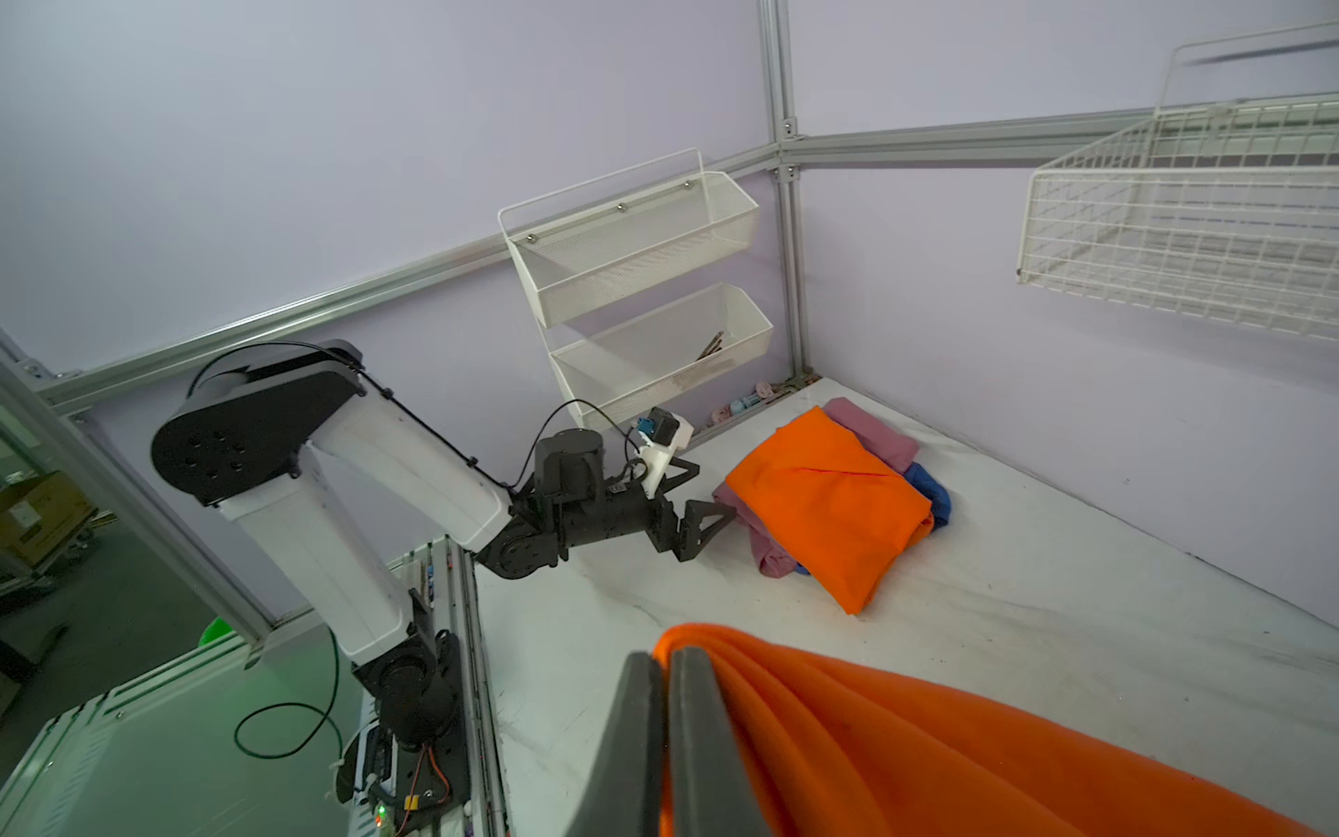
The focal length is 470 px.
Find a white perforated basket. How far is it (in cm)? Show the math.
Pixel: (630, 367)
Opposite edges: (648, 312), (681, 392)
Apparent size = √((681 − 648)² + (392 − 312)²) = 87 px
True size ≈ 14.6 cm
Depth = focal length × true size ÷ apparent size = 470 × 14.6 ÷ 87 = 78.9 cm
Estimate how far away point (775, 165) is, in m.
0.787
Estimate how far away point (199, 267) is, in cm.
53.6
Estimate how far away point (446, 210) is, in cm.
62.1
